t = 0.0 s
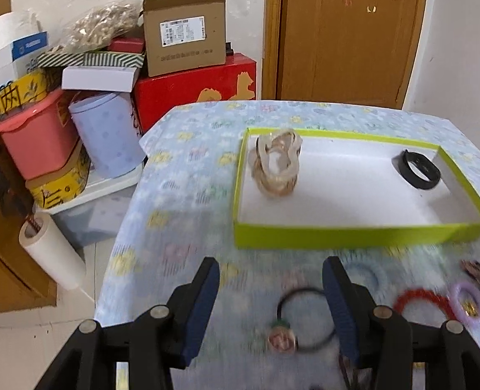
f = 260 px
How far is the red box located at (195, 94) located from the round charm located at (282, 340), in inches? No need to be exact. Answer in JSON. {"estimate_in": 29}
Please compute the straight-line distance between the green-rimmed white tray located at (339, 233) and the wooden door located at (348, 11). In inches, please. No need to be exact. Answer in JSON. {"estimate_in": 42}
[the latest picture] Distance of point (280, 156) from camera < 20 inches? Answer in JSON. {"estimate": true}
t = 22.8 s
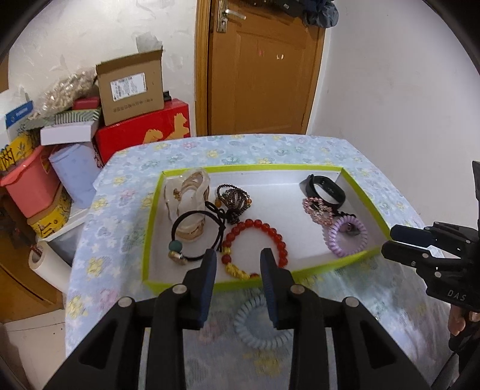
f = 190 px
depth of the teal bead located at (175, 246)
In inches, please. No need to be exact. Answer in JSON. {"estimate_in": 6}
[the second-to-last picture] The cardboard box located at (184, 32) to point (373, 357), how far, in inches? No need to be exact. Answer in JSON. {"estimate_in": 31}
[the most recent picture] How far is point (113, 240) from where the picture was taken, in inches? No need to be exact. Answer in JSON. {"estimate_in": 7}
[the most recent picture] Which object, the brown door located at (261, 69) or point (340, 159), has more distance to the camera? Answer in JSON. {"estimate": "brown door located at (261, 69)"}
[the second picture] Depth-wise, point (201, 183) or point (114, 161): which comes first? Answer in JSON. {"estimate": "point (201, 183)"}
